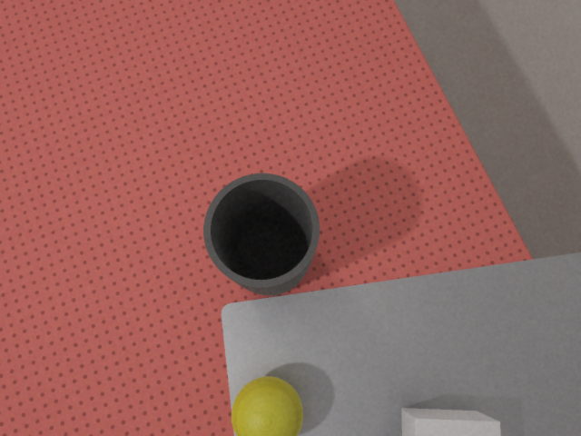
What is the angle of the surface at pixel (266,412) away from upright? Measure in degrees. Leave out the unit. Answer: 78
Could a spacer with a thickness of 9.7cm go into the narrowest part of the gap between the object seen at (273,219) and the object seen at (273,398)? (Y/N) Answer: N.
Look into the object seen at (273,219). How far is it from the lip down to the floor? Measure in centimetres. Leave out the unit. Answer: 12.4
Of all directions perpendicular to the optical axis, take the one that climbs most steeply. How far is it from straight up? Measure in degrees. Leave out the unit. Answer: 77
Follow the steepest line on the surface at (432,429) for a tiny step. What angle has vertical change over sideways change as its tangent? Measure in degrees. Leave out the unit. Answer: 0
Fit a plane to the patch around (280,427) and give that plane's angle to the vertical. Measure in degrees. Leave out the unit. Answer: 66
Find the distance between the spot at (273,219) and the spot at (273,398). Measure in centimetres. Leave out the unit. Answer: 15.0
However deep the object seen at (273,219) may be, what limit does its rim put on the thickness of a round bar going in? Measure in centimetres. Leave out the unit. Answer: 6.6
